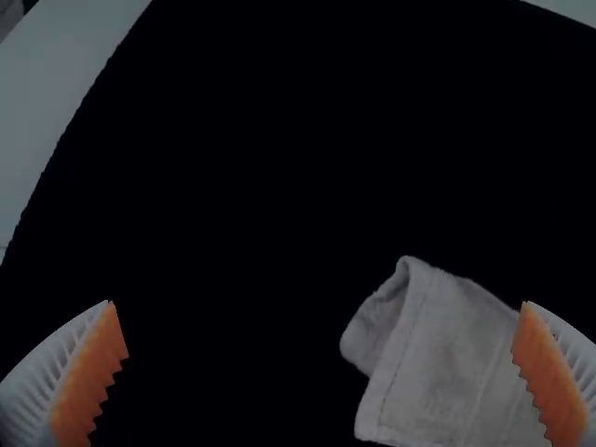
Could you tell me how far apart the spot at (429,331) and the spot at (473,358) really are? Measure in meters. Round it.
0.03 m
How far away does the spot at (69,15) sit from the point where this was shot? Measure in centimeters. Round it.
54 cm
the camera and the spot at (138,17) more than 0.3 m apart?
yes
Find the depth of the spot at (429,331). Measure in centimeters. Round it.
29 cm
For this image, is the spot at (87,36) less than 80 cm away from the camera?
yes
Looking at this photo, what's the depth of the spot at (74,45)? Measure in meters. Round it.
0.49 m
